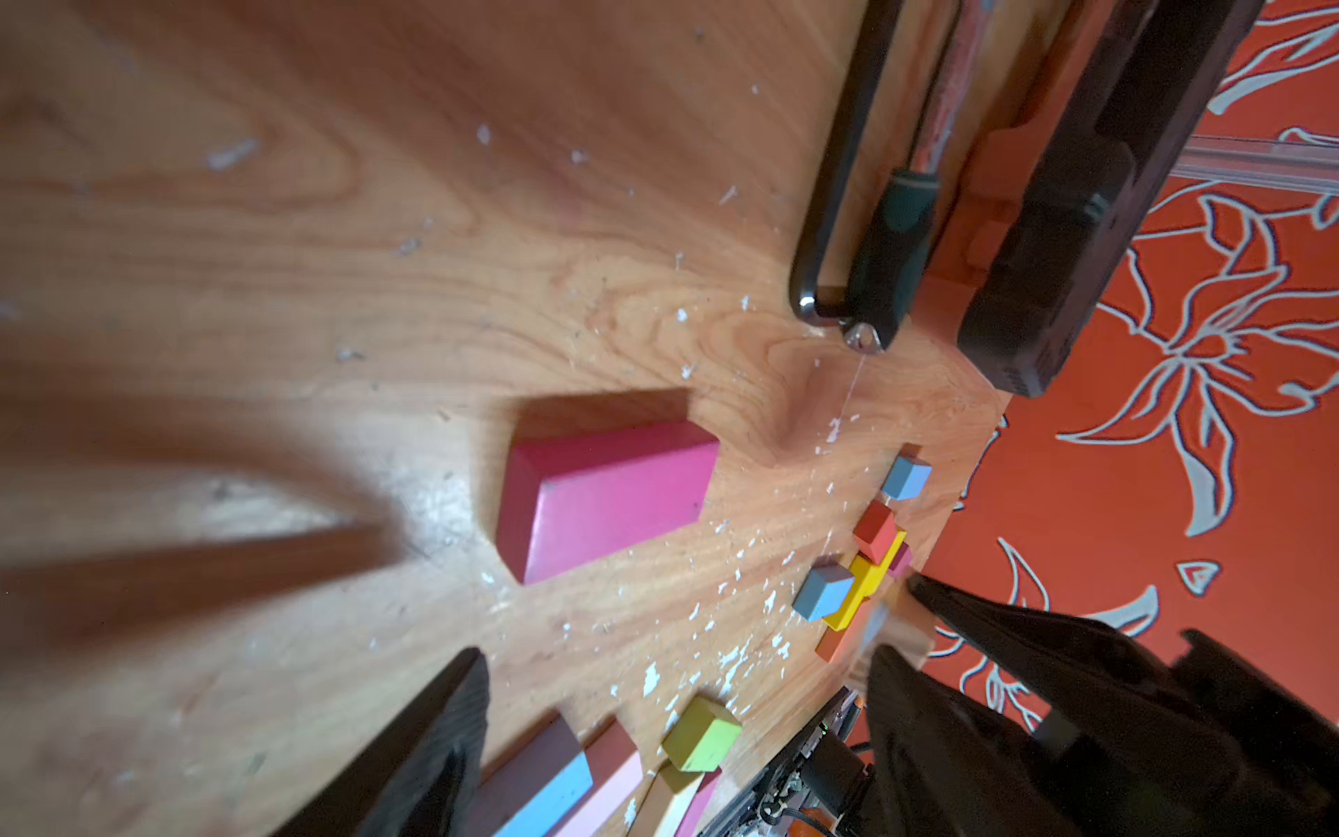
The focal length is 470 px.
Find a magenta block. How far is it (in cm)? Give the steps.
Location: (608, 500)
Edges: (600, 431), (614, 552)
Size in pixels = sqrt((614 - 600)^2 + (552 - 431)^2) = 122 px
Real size ≈ 3.0 cm
Distance = focal length * real size / size in pixels = 470 * 3.0 / 122 = 11.6 cm
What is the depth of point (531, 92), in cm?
7.7
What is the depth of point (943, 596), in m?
0.176
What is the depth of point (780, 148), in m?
0.124
